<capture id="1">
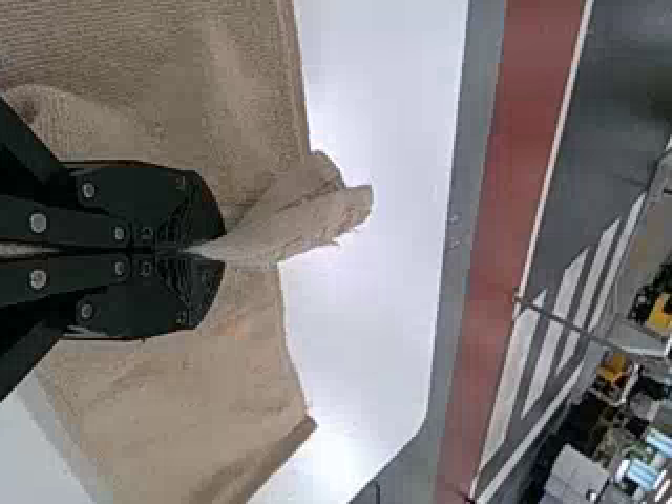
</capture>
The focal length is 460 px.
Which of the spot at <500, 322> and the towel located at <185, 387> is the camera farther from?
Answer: The spot at <500, 322>.
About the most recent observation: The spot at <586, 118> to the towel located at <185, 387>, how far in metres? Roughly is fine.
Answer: Approximately 3.6 m.
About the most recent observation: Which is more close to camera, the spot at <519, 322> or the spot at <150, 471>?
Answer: The spot at <150, 471>.
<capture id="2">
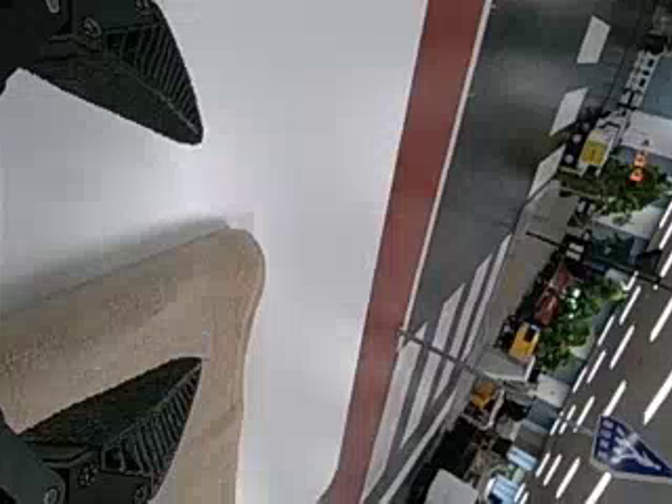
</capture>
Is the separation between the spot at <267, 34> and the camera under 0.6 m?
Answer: Yes.
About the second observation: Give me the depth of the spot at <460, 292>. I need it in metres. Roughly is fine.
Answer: Approximately 5.1 m.
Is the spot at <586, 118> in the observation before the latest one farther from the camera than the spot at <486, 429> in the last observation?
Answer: No.
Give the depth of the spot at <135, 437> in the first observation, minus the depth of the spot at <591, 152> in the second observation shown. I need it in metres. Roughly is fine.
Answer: -7.2 m.
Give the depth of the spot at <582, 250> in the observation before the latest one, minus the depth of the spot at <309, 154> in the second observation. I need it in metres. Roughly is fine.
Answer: 4.0 m.
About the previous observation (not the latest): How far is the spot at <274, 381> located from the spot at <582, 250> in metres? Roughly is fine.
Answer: Approximately 4.8 m.
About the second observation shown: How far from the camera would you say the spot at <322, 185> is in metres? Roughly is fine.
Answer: Approximately 0.4 m.
